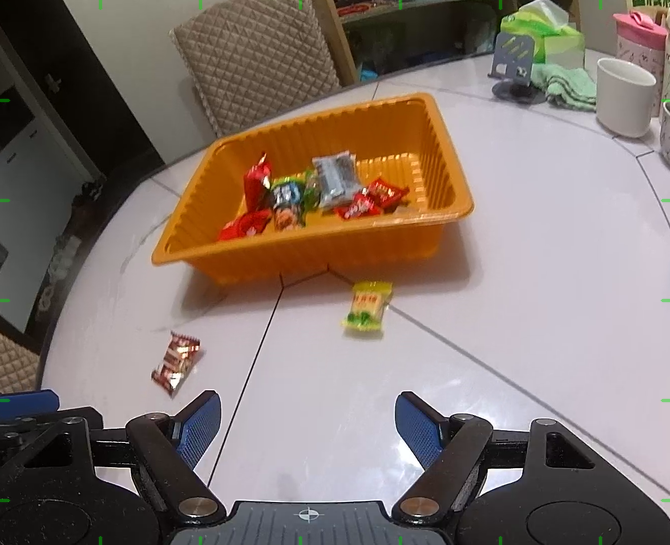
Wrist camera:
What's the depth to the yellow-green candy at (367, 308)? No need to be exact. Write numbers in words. Twenty-nine centimetres.
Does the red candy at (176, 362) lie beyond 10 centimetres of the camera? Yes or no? Yes.
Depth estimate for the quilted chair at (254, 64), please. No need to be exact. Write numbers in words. One hundred four centimetres.
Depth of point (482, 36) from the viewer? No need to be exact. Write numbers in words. One hundred six centimetres.
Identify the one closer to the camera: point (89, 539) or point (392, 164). Point (89, 539).
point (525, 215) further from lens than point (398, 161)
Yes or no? No.
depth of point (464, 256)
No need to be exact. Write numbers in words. Thirty-one centimetres.
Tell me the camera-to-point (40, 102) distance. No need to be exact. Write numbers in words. Two hundred eight centimetres.
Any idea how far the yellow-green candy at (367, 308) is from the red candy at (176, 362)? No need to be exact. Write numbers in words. Seventeen centimetres.
